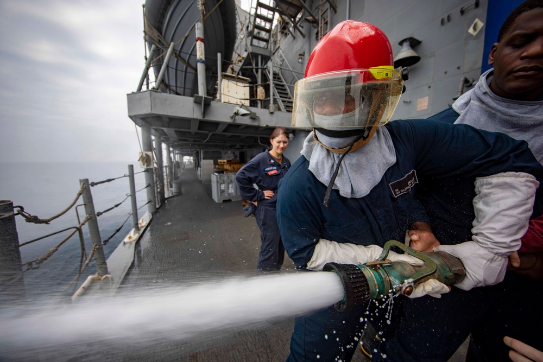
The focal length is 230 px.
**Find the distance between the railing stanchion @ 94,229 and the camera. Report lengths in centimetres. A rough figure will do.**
around 205 cm

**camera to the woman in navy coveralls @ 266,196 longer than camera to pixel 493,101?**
yes

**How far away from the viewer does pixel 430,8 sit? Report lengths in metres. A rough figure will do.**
around 3.15 m

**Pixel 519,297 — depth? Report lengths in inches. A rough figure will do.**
around 43 in

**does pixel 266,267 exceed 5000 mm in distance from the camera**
no

